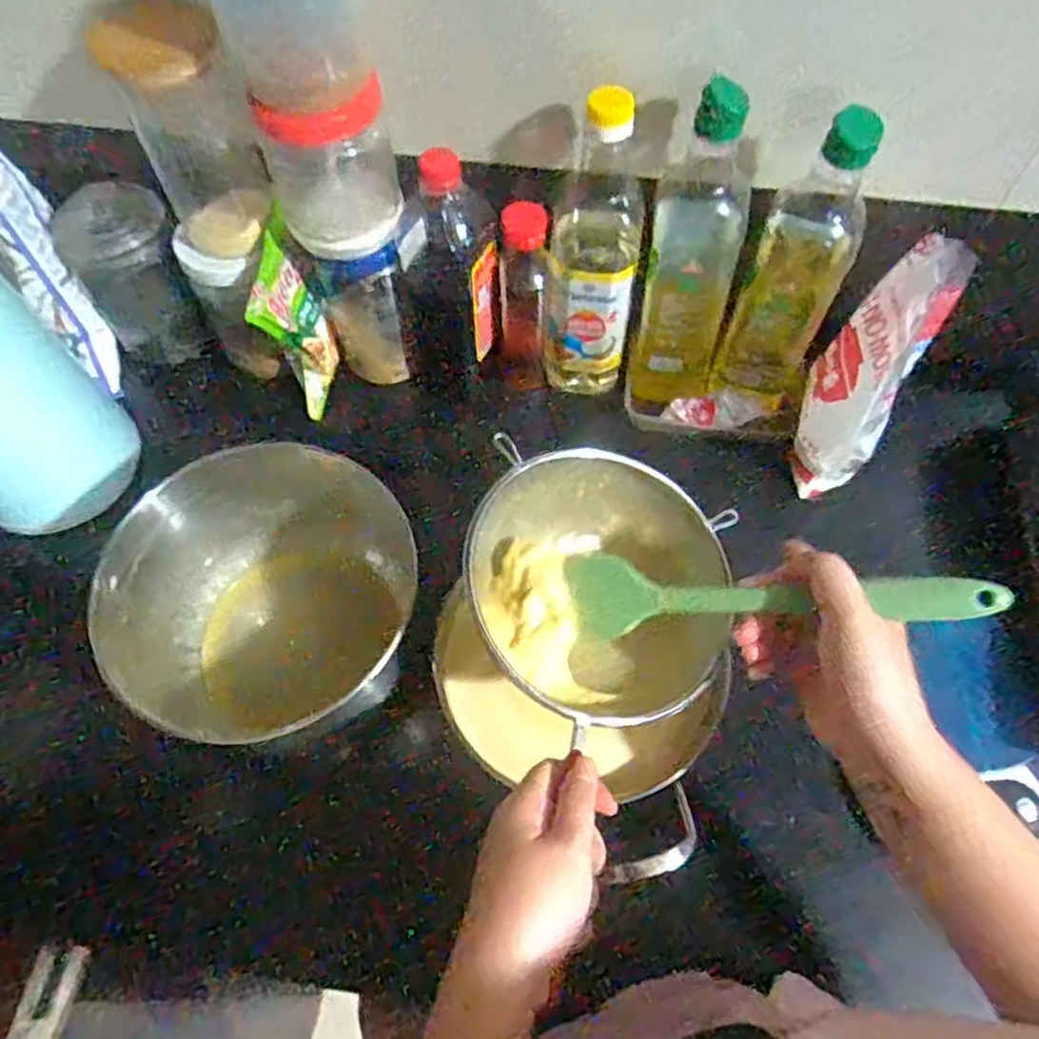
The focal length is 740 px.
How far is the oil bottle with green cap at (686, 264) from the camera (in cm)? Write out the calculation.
Edges: (717, 75), (660, 415)
Actual size ≈ 28.0 cm
Size in pixels = √((717 - 660)² + (415 - 75)²) = 345 px
Distance = focal length × actual size / size in pixels = 740 × 28.0 / 345 = 60.1 cm
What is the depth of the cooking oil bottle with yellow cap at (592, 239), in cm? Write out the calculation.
Edges: (616, 86), (576, 393)
Actual size ≈ 26.6 cm
Size in pixels = √((616 - 576)² + (393 - 86)²) = 310 px
Distance = focal length × actual size / size in pixels = 740 × 26.6 / 310 = 63.5 cm
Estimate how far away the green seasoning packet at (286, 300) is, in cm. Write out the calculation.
Edges: (273, 205), (319, 420)
Actual size ≈ 20.2 cm
Size in pixels = √((319 - 273)² + (420 - 205)²) = 220 px
Distance = focal length × actual size / size in pixels = 740 × 20.2 / 220 = 67.9 cm
